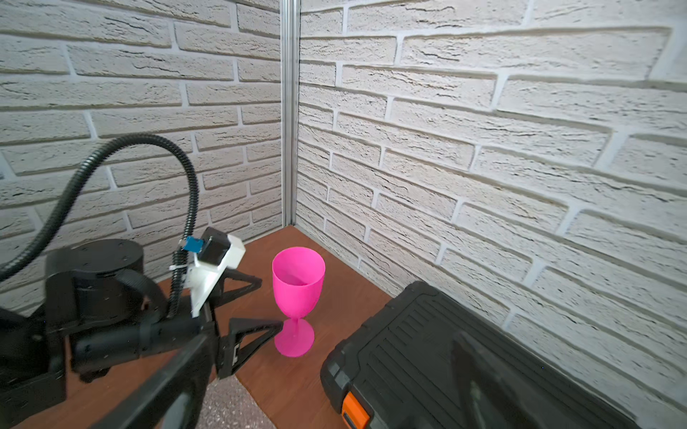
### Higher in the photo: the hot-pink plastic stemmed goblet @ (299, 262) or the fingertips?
the hot-pink plastic stemmed goblet @ (299, 262)

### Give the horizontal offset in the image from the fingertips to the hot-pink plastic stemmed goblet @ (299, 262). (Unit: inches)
2.4 inches to the left

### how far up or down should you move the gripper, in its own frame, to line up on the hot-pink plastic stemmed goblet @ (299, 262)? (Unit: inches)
7.1 inches down

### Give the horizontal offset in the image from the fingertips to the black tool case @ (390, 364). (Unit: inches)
3.3 inches to the right

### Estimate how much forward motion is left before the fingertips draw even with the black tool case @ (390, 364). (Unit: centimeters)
15.7 centimeters

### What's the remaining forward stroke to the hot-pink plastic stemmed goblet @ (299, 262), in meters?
0.282 meters

